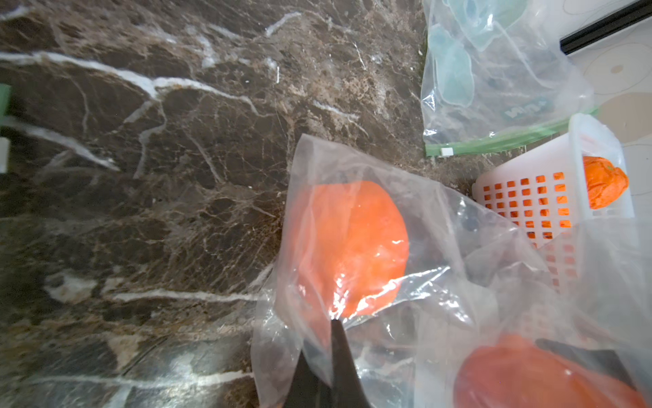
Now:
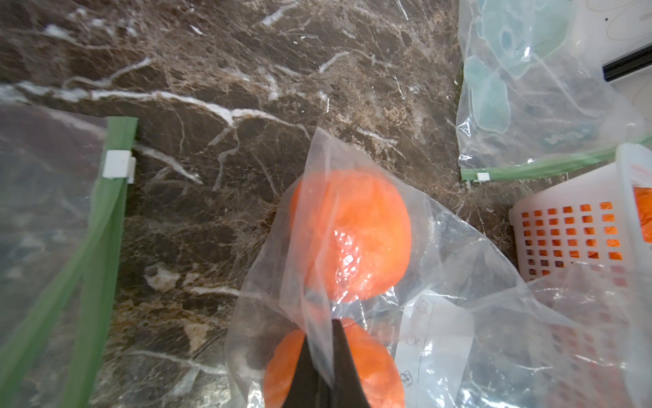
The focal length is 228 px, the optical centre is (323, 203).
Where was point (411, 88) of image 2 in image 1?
[372, 57]
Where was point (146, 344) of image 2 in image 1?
[55, 368]
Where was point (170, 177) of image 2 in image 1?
[73, 163]
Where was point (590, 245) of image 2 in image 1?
[543, 215]
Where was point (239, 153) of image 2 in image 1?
[167, 132]
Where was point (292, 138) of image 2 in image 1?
[235, 113]
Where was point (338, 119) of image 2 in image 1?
[290, 91]
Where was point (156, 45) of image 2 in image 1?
out of view
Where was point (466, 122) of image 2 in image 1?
[430, 96]
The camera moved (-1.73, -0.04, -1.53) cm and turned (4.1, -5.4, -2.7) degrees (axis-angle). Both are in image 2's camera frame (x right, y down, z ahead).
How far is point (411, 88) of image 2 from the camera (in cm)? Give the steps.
Same point in image 1: (372, 57)
Lens distortion: small, but non-square pixels can throw off triangulation
Estimated depth ≈ 24.6 cm
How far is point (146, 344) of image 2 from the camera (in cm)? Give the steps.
Same point in image 1: (55, 368)
Lens distortion: small, but non-square pixels can throw off triangulation
Estimated depth ≈ 12.2 cm
